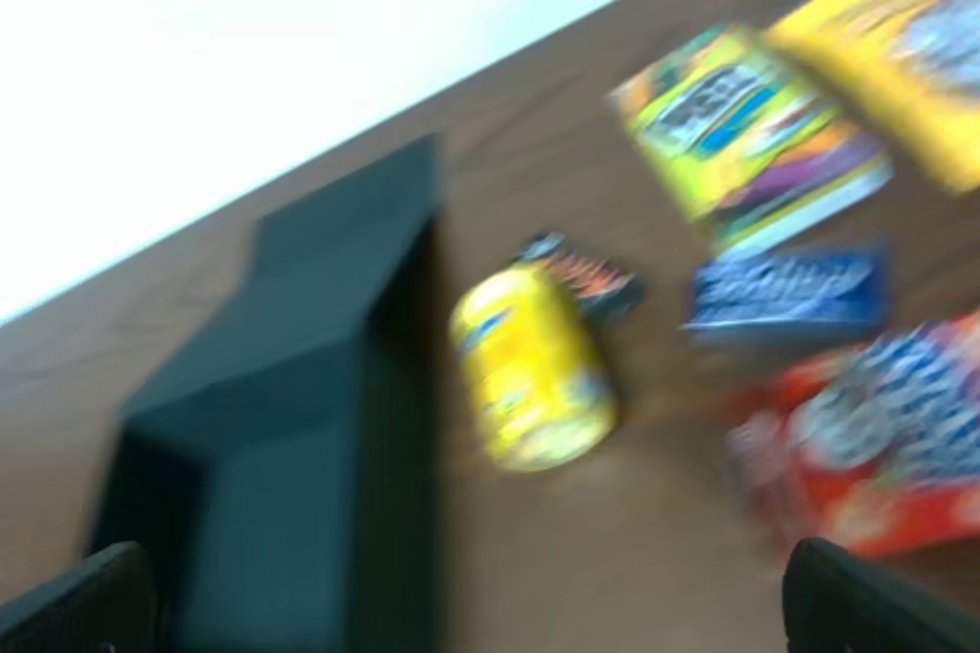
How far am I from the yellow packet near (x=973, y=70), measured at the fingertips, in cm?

36.3

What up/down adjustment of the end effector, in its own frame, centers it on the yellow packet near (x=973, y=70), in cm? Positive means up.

6.8

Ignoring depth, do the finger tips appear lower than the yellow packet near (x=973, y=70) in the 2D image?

yes

